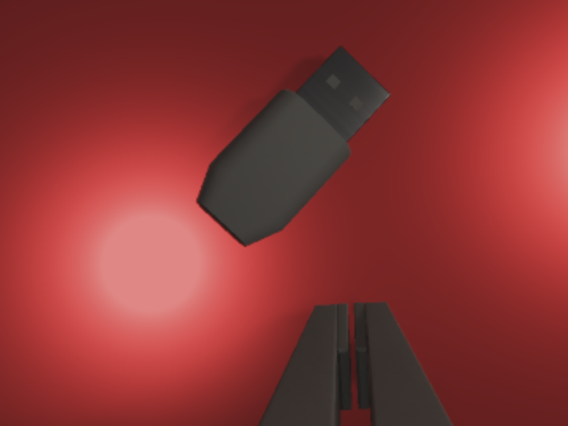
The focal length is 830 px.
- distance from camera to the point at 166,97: 13.9 cm
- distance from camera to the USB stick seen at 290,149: 13.3 cm
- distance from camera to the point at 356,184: 14.3 cm
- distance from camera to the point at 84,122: 13.6 cm
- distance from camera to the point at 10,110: 13.4 cm
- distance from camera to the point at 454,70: 14.9 cm
